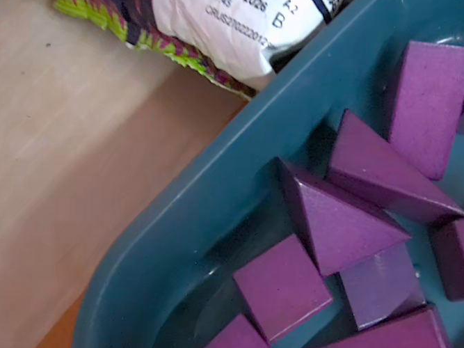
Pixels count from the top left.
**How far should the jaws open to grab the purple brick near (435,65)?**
2.9 centimetres.

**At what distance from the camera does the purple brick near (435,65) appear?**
19.4 centimetres.

